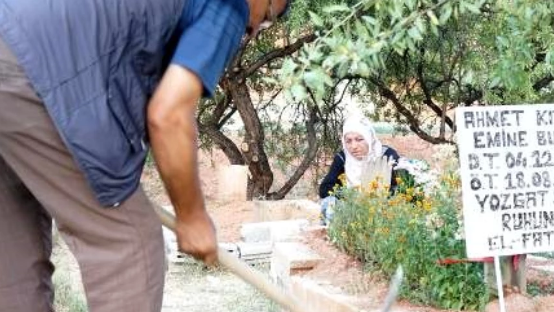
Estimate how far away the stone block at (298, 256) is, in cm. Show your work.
Edges: (271, 257), (320, 257)
True span ≈ 33.2 cm
Span in pixels = 320 − 271 = 49 px
Focal length ≈ 1010 px
Depth = focal length × true span / span in pixels = 1010 × 33.2 / 49 = 684.3 cm
